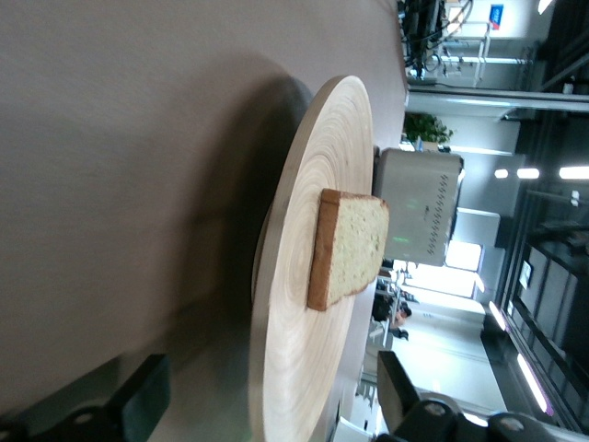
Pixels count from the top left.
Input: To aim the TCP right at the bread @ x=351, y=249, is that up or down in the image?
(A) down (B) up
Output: (B)
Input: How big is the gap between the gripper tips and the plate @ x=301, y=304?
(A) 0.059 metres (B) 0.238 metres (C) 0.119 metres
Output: (C)
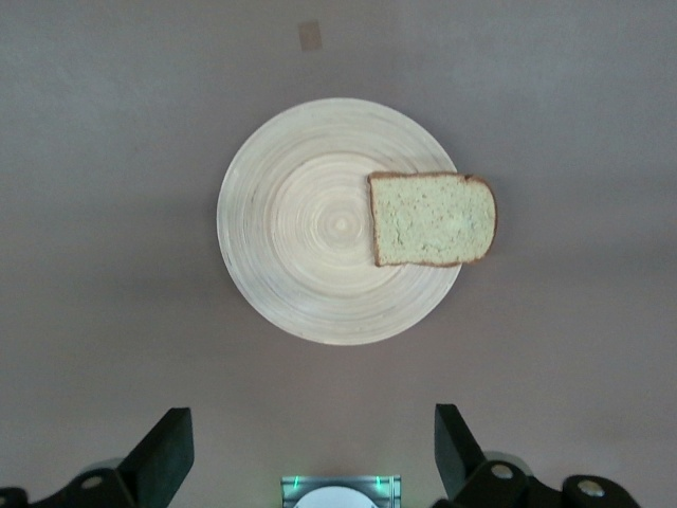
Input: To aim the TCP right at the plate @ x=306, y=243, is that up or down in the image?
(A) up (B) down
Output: (A)
